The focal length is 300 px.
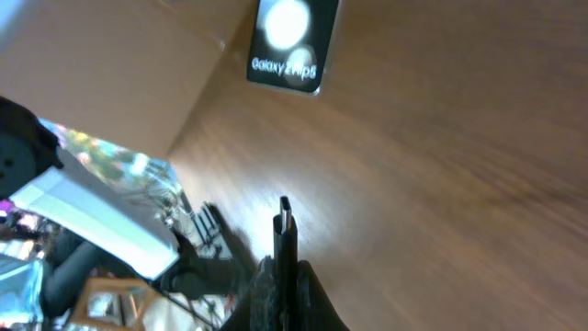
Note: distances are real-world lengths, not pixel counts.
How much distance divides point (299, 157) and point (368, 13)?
11.05 inches

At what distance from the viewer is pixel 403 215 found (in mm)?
373

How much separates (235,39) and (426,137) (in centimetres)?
64.8

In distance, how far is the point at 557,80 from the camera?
12.13 inches

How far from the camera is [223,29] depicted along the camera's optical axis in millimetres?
848

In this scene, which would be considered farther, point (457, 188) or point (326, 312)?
point (457, 188)

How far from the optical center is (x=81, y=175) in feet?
1.042

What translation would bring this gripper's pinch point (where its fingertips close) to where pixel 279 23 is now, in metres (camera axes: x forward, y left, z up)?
(0.112, 0.008, 0.133)

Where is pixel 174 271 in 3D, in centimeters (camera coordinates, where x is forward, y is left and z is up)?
(41.3, 16.3, -14.9)

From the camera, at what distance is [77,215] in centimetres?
31.8

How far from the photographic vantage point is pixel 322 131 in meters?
0.510

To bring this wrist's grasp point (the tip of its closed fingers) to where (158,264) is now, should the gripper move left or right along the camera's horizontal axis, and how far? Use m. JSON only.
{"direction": "left", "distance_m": 0.177}

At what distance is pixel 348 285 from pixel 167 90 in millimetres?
704

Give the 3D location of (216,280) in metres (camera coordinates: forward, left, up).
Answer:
(0.471, 0.119, -0.185)

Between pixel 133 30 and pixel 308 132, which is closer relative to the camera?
pixel 308 132

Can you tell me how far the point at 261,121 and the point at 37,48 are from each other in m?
0.506

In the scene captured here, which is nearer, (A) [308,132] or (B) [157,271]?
(B) [157,271]

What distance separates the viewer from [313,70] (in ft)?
0.633

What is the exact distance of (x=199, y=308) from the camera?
484 millimetres

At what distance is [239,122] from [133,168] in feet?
6.195

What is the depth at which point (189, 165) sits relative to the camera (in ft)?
2.617

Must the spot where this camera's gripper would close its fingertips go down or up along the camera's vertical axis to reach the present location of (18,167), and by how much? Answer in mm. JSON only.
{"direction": "up", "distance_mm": 32}

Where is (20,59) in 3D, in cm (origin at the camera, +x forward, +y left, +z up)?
(62.3, 57.1, 22.2)

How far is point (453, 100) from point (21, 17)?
816 mm

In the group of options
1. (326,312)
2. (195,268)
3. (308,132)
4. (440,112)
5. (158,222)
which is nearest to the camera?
(326,312)

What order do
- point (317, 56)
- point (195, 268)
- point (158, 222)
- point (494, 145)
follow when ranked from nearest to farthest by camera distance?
point (317, 56)
point (494, 145)
point (158, 222)
point (195, 268)

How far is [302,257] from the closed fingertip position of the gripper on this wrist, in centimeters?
38.0
